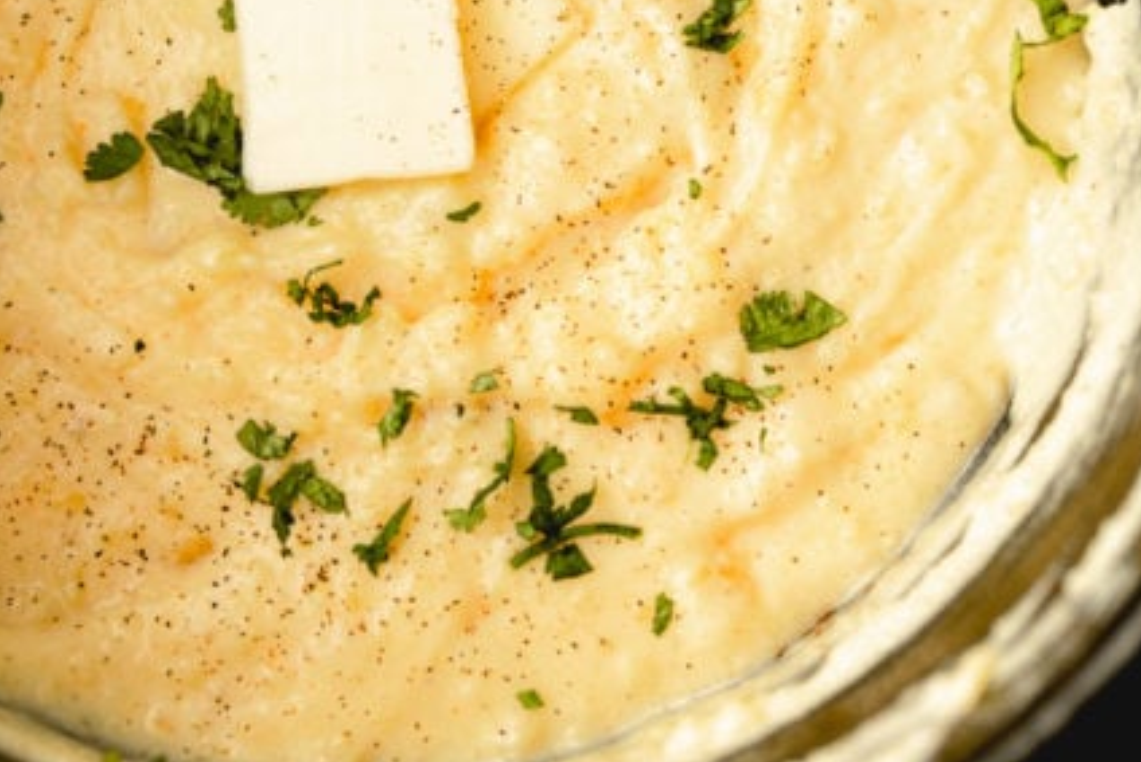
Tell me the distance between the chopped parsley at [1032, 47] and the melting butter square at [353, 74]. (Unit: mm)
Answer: The distance separating the chopped parsley at [1032, 47] and the melting butter square at [353, 74] is roughly 101 millimeters.
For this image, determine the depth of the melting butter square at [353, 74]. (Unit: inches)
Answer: The estimated depth of the melting butter square at [353, 74] from the camera is 16.4 inches.
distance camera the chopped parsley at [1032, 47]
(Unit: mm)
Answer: From the lens, the chopped parsley at [1032, 47] is about 425 millimeters away.
